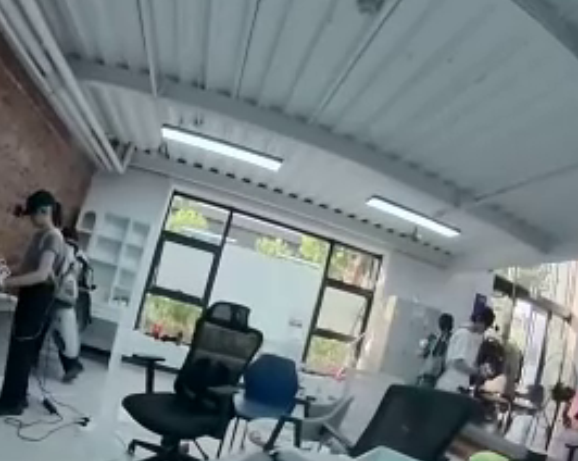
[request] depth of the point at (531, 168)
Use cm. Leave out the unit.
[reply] 264.8
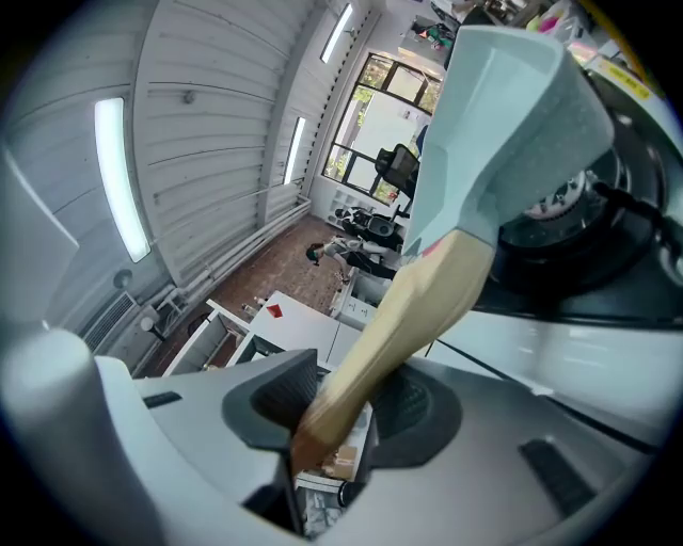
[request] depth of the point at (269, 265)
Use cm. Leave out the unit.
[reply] 274.1
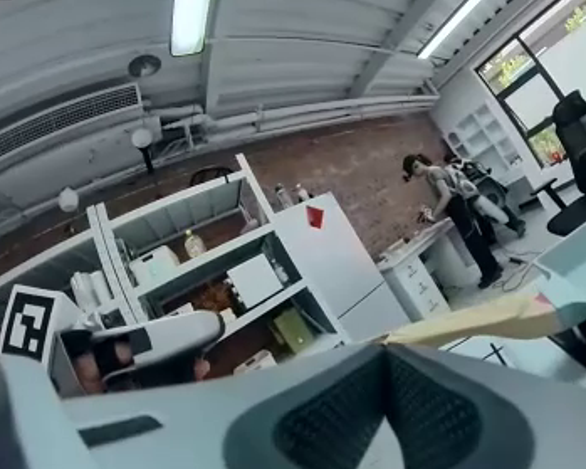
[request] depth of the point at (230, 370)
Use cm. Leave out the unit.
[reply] 188.7
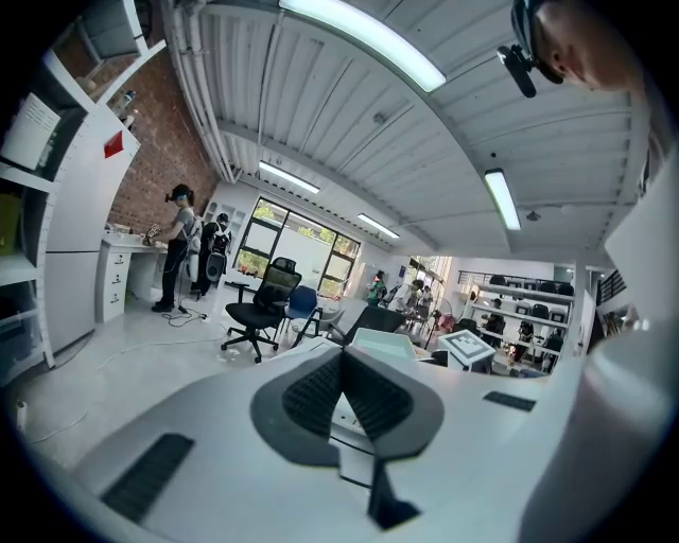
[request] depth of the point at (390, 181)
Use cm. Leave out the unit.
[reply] 242.5
